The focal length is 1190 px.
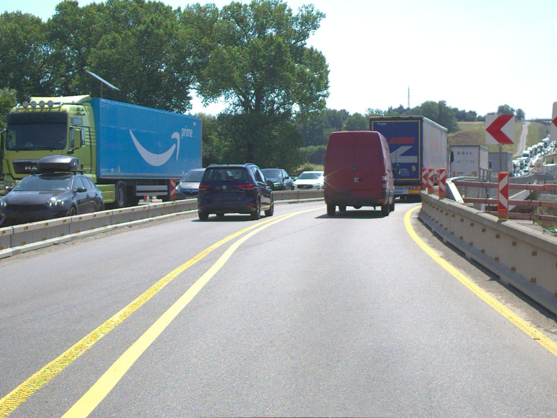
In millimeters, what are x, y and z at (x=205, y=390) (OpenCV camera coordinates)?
(-533, 1322, 8768)

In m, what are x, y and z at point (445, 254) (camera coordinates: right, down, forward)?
(2.99, 0.82, 21.37)

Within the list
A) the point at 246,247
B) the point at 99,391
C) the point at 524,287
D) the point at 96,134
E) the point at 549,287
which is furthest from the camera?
the point at 96,134

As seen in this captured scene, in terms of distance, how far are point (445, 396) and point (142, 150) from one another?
38210 mm

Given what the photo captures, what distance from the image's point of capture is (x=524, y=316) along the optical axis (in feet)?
43.6

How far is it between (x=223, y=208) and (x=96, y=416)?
25935mm

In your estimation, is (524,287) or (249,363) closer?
(249,363)

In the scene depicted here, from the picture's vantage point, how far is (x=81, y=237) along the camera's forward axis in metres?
24.6

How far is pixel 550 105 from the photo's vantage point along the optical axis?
15116 millimetres

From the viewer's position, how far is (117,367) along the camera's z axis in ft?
31.3

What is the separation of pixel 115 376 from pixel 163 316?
12.3ft

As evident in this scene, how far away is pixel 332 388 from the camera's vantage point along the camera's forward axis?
8.85m

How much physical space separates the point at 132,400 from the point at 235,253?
13.5 meters

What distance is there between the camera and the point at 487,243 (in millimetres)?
20006

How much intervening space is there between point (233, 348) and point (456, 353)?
2.02 metres

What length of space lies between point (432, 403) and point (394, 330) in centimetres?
362

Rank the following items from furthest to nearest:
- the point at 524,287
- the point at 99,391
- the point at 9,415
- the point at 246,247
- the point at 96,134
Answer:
1. the point at 96,134
2. the point at 246,247
3. the point at 524,287
4. the point at 99,391
5. the point at 9,415

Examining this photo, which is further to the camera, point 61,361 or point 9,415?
point 61,361

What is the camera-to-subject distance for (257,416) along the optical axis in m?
7.85

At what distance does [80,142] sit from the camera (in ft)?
136

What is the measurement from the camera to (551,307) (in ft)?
44.6

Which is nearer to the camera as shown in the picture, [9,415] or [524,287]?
[9,415]

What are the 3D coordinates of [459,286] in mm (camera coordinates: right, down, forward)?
(2489, 1055, 16396)
